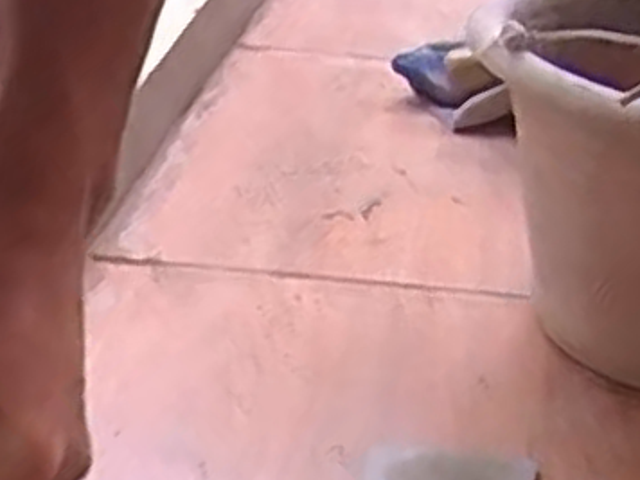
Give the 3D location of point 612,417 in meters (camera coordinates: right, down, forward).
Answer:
(0.138, 0.084, 0.532)

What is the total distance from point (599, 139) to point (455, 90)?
38.8cm

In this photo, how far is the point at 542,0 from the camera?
61.7cm

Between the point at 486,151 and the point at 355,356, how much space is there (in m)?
0.264

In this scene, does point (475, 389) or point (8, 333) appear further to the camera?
point (475, 389)

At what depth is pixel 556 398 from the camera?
21.58 inches

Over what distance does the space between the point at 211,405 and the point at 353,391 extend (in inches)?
2.79

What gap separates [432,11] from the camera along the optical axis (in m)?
1.071

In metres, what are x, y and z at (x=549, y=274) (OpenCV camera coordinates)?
(0.114, 0.017, 0.566)

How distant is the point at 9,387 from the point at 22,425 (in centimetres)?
1.1

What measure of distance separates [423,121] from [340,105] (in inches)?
2.89

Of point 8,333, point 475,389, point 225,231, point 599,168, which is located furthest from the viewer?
point 225,231

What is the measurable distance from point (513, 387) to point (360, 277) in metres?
0.122

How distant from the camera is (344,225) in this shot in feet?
2.298

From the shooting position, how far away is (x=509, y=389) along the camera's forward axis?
55.5cm

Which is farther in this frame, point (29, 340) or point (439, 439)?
point (439, 439)

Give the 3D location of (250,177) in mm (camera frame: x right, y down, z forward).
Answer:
(-44, -40, 757)

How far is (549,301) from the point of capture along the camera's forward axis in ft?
1.891

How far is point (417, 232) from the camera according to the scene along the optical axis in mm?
695

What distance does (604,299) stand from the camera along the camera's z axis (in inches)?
21.52

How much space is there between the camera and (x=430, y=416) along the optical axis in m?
0.539

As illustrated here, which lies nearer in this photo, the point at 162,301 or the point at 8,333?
the point at 8,333

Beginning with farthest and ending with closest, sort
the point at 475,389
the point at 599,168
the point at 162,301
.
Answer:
the point at 162,301
the point at 475,389
the point at 599,168
